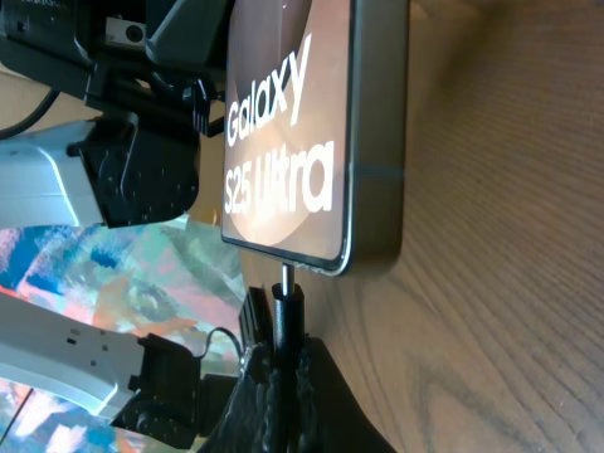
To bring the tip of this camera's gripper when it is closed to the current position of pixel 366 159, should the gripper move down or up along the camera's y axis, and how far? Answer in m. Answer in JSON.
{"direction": "up", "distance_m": 0.043}

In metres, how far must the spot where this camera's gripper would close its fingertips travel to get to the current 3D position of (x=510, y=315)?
0.158

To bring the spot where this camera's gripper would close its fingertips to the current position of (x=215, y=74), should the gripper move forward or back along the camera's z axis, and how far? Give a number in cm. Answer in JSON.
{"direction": "forward", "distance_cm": 5.4}

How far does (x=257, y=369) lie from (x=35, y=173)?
211 mm

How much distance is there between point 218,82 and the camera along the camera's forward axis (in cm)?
16.0

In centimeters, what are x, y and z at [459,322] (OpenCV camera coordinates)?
(9.0, 5.5, 23.8)

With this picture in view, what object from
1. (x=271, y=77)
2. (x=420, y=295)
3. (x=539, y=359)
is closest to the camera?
(x=271, y=77)

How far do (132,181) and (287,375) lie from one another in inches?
7.12

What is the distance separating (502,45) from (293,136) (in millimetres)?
243

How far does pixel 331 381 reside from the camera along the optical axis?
7.2 cm

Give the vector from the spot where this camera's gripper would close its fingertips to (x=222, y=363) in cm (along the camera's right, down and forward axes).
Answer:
(-9.2, 13.3, 40.0)

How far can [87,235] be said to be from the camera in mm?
910

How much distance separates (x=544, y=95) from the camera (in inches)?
8.63

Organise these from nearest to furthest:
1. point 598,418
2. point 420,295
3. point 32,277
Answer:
point 598,418
point 420,295
point 32,277

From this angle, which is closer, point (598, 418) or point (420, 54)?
point (598, 418)

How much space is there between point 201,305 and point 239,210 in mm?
994

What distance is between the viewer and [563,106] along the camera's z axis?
207mm

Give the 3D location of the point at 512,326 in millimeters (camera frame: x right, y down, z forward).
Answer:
(104, 49, 207)

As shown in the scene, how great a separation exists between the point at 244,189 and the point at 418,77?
0.944 feet

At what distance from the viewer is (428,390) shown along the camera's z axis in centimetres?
25.0

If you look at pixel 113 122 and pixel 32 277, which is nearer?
pixel 113 122

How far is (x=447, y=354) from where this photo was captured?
0.242 meters

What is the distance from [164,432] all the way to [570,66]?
40.6 cm

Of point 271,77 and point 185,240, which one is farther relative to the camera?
point 185,240

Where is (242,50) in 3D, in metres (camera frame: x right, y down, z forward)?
(-0.016, -0.046, 0.106)

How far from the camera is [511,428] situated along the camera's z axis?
0.638 ft

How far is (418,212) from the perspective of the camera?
29.8cm
